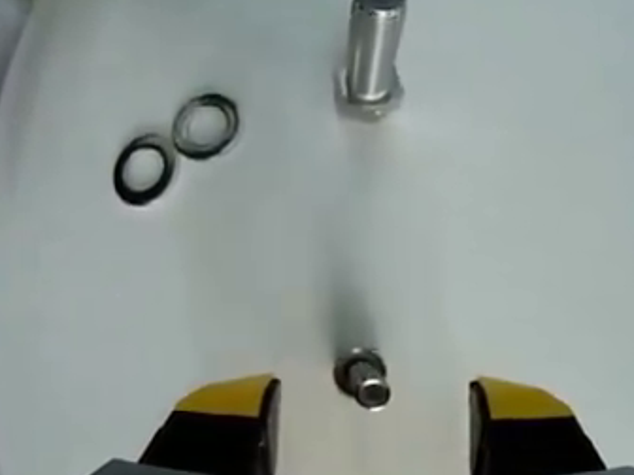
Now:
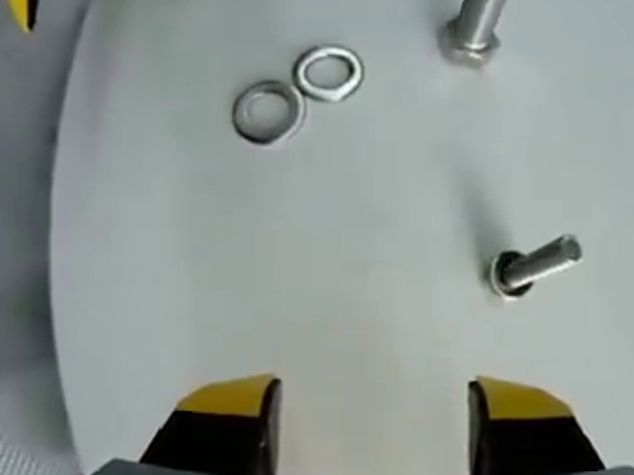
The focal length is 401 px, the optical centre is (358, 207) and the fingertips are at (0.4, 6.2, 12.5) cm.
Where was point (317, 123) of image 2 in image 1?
[193, 182]
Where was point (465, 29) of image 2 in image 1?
[355, 78]
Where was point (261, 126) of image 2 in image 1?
[139, 184]
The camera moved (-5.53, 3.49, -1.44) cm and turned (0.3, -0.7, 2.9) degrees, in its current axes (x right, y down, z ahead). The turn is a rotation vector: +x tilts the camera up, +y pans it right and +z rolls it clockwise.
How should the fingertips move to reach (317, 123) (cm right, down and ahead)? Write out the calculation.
Match in image 1: (193, 182)
Lens distortion: too large to triangulate
Estimated depth ≈ 18.6 cm
Right of the camera = (x − centre x) × depth / focal length = (317 − 358) × 18.6 / 401 = -1.9 cm
Down from the camera = (y − centre y) × depth / focal length = (123 − 207) × 18.6 / 401 = -3.9 cm
Offset = (right, down, depth) − fingertips = (-1.9, -3.9, 18.6) − (0.4, 6.2, 12.5) = (-2.3, -10.1, 6.1) cm
Between the fingers? no
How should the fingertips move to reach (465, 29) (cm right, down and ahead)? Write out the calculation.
Match in image 1: (355, 78)
Lens distortion: too large to triangulate
Estimated depth ≈ 18.2 cm
Right of the camera ≈ 5.3 cm
Down from the camera ≈ -9.0 cm
Offset = (right, down, depth) − fingertips = (5.3, -9.0, 18.2) − (0.4, 6.2, 12.5) = (4.9, -15.2, 5.7) cm
Between the fingers? no
